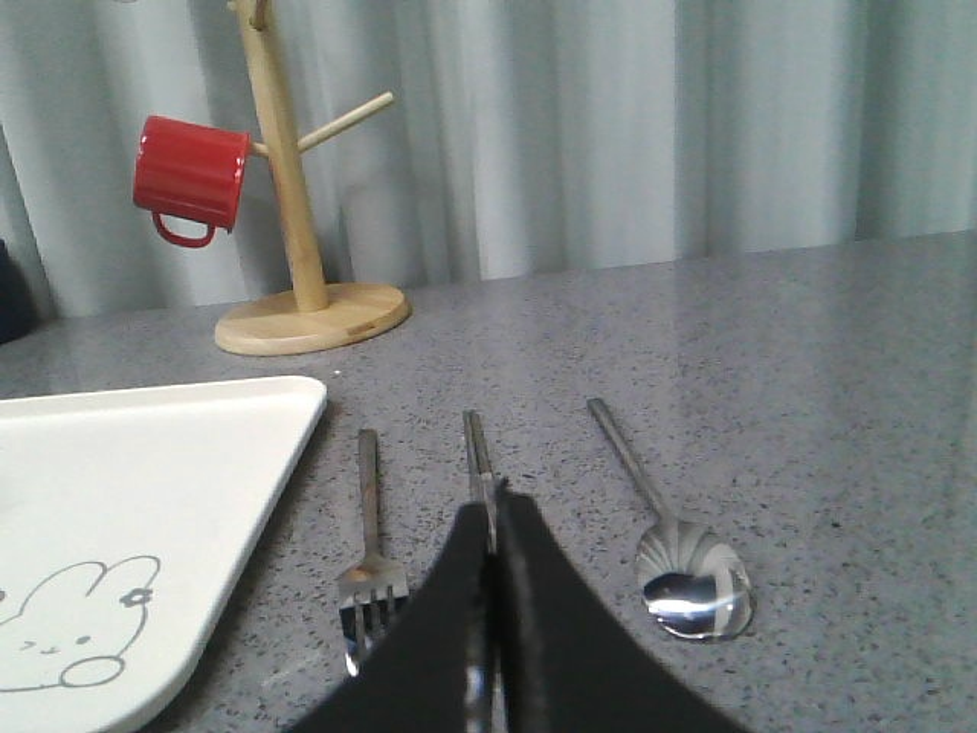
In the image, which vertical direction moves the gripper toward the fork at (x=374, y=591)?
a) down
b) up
a
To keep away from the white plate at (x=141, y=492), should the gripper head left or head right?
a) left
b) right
b
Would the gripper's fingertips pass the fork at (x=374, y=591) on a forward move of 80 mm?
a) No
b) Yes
a
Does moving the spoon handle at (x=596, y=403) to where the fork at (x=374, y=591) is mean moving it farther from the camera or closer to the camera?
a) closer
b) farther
a
